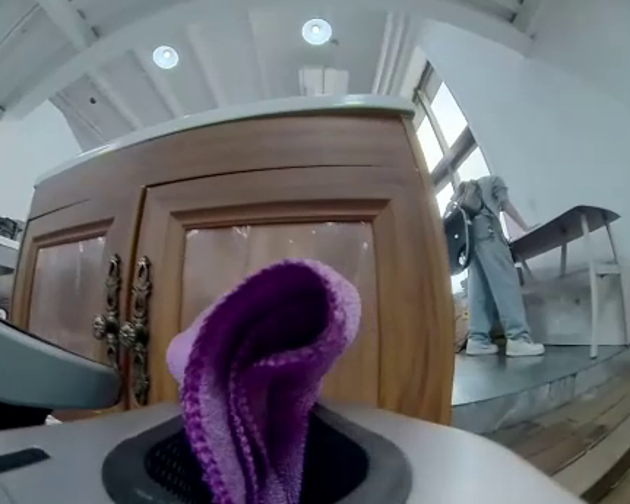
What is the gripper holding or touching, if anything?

A purple cloth

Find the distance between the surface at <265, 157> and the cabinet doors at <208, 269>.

12.1 cm

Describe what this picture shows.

A folded purple cloth is held up in front of a wooden cabinet with ornate metal handles, while a person carrying a bag stands by a table near tall windows in the background.

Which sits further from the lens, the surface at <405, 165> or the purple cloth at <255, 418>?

The surface at <405, 165>

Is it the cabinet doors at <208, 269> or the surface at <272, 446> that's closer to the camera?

The surface at <272, 446>

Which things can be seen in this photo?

A purple cloth, a wooden cabinet with ornate handles, a person with a bag, a table, windows and ceiling lights are in view.

